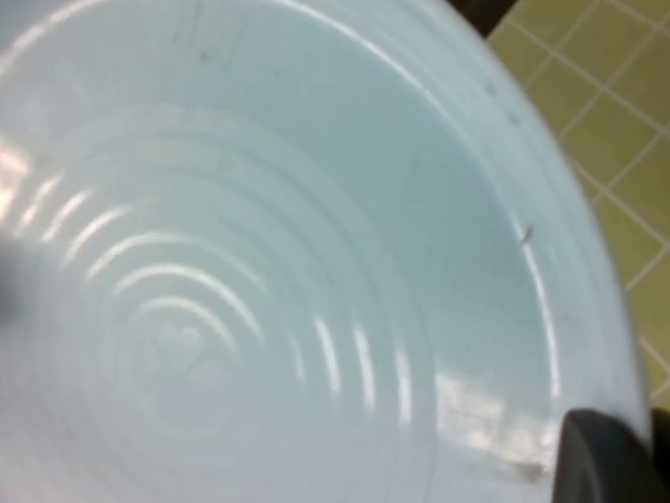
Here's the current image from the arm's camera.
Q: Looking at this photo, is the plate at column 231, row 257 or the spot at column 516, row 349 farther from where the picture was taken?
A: plate at column 231, row 257
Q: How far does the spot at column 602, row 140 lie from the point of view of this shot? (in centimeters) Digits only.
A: 42.1
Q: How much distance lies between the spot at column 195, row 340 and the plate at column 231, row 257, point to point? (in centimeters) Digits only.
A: 2.3
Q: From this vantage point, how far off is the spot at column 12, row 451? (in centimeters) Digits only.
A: 20.9
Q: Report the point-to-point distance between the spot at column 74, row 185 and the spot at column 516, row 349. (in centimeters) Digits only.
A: 11.4
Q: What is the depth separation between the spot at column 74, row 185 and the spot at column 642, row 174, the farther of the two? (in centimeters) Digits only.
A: 20.7
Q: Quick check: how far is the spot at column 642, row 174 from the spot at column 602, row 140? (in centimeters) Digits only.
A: 3.4
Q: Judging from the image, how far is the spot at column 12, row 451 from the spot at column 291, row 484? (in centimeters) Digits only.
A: 8.7
